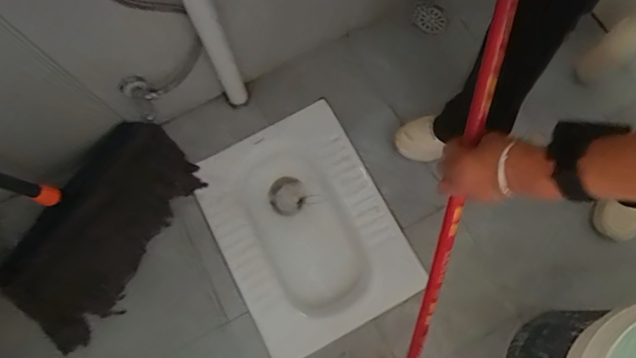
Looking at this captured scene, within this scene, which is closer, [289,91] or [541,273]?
[541,273]

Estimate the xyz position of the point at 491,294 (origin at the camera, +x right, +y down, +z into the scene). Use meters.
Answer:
(0.403, 0.267, 0.946)

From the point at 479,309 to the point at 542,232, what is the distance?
0.782ft

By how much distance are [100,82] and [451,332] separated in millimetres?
904

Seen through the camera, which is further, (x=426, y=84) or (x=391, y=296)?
(x=426, y=84)

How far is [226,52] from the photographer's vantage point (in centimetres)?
83.5

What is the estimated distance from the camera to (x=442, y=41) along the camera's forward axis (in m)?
1.154

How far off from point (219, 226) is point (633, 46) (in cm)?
101.7

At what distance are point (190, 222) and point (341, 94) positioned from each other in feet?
1.587

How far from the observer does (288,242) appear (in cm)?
104.4

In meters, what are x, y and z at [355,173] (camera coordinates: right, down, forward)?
(0.094, -0.012, 1.044)

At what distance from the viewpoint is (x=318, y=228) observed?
106.8cm

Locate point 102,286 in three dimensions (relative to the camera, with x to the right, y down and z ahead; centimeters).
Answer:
(-48.1, 24.2, 94.4)

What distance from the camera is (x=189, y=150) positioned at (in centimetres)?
117.9

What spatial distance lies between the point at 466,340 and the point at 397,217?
320 millimetres

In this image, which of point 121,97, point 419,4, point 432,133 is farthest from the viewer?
point 419,4

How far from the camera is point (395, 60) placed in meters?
1.118

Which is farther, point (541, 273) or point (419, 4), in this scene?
point (419, 4)

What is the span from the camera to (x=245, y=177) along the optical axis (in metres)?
1.064

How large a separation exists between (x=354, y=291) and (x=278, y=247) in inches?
8.56

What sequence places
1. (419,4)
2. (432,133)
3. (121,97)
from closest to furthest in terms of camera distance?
(121,97) → (432,133) → (419,4)

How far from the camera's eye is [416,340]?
26.31 inches

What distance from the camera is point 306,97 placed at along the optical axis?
108.2 centimetres
